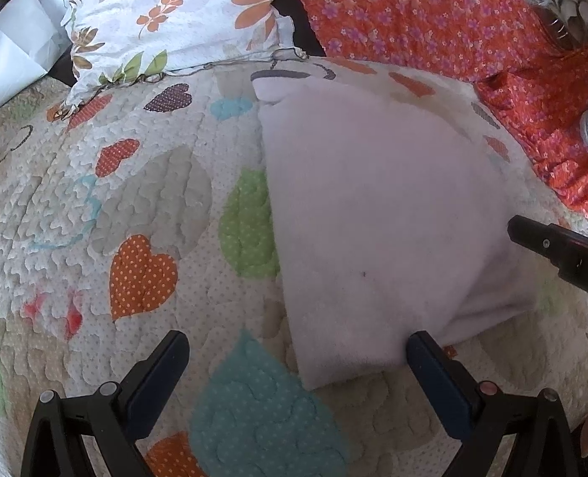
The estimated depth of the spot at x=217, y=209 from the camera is 18.2 centimetres.
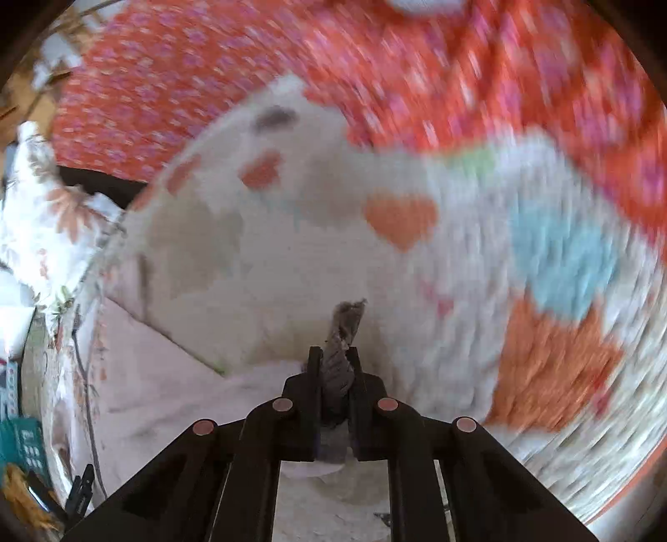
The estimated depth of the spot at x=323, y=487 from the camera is 12.0 centimetres.
